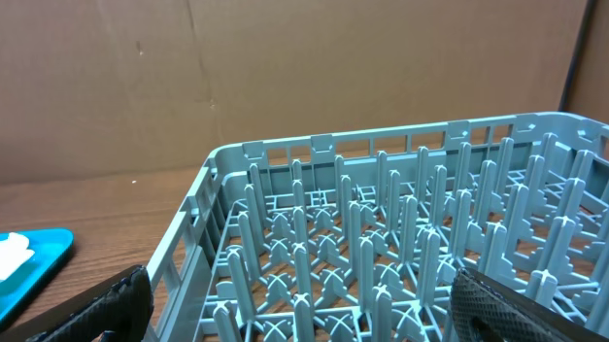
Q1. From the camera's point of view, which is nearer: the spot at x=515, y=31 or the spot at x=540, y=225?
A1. The spot at x=540, y=225.

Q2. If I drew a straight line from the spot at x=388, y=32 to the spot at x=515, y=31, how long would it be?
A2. 225 millimetres.

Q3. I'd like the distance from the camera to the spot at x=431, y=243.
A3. 269 millimetres.

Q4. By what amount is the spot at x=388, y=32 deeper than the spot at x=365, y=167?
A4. 96 millimetres.

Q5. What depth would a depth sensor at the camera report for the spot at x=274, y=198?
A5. 462 millimetres.

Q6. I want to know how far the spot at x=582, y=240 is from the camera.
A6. 351 millimetres.

